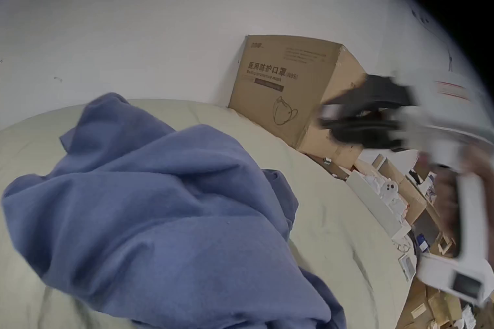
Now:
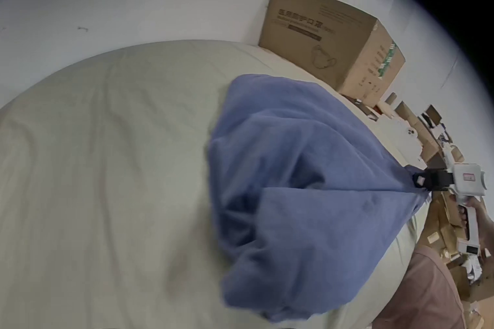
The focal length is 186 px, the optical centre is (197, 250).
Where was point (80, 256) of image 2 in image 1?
out of view
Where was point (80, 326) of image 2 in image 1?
out of view
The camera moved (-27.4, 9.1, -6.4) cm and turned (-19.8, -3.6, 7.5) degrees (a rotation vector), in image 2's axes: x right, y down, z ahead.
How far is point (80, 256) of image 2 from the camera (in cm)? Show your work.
Same point in image 1: out of view, so can't triangulate
Depth by eye ~ 16.8 cm
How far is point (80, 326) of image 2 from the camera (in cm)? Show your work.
Same point in image 1: out of view, so can't triangulate
Depth by eye ~ 15.0 cm
